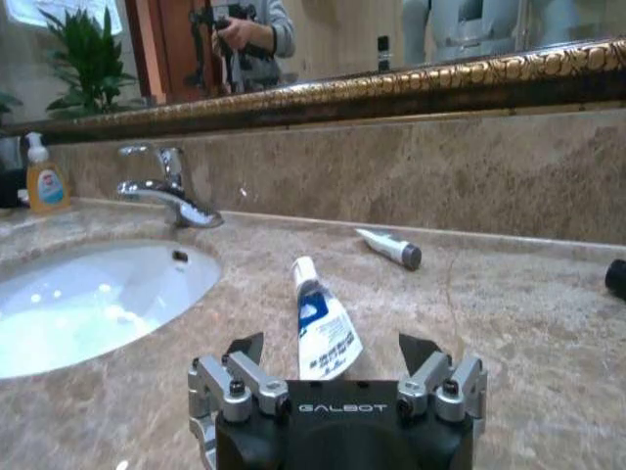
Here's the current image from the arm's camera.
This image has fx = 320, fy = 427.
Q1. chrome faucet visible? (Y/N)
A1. Y.

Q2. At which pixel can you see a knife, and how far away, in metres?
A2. Not in this picture.

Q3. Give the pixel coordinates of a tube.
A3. (x=323, y=329)

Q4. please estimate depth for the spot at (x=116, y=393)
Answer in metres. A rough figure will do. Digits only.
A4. 0.26

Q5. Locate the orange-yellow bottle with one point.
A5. (x=43, y=181)

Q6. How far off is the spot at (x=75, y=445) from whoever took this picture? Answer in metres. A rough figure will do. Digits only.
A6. 0.22

